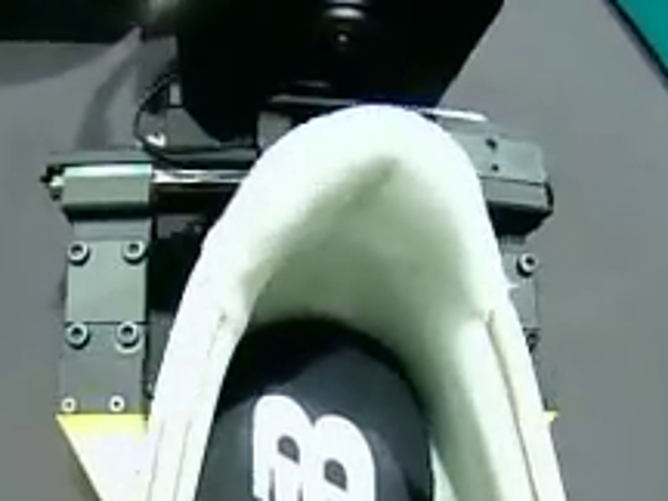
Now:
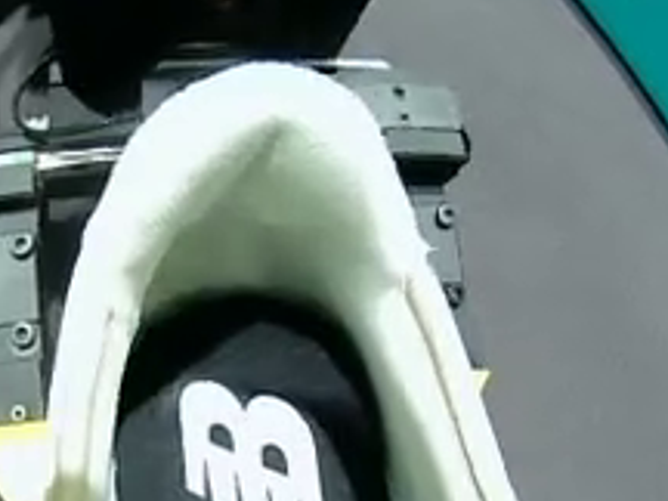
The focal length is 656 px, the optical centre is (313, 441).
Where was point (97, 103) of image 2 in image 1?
[212, 127]
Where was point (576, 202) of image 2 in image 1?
[651, 262]
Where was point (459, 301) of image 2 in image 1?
[534, 345]
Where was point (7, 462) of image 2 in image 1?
[100, 448]
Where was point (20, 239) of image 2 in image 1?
[132, 245]
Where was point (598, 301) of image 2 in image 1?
[665, 358]
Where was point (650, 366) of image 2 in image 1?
out of view
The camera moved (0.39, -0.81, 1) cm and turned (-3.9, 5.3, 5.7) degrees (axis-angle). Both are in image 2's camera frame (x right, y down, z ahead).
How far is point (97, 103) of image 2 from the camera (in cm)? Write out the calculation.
Match in image 1: (212, 127)
Lens distortion: too large to triangulate
Depth by eye: about 13.6 cm
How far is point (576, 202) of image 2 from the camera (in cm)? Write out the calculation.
Match in image 1: (651, 262)
Lens distortion: too large to triangulate
Depth by eye: about 25.1 cm
